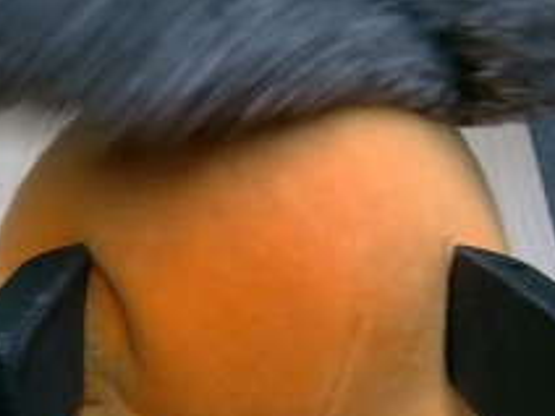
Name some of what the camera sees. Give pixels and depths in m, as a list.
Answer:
- ball (255,364): 0.084 m

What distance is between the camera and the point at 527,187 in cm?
23.5

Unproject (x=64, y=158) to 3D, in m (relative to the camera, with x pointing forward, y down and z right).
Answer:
(0.094, -0.008, -0.036)

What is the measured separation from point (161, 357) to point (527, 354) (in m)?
0.051

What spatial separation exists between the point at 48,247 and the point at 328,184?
0.156ft

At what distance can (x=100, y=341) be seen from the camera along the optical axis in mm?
89

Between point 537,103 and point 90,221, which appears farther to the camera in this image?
point 537,103

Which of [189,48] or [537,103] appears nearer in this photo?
[189,48]

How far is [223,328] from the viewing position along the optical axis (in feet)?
0.276

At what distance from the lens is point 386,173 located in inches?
3.53

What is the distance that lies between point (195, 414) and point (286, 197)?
0.036 m

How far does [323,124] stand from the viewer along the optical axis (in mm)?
88

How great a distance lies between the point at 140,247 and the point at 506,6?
0.075m

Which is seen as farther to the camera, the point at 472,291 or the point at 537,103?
the point at 537,103

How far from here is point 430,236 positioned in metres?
0.091

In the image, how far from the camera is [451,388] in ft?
0.294

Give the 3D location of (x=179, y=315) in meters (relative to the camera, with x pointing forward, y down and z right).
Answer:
(0.085, 0.016, -0.015)

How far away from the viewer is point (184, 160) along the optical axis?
0.288 feet
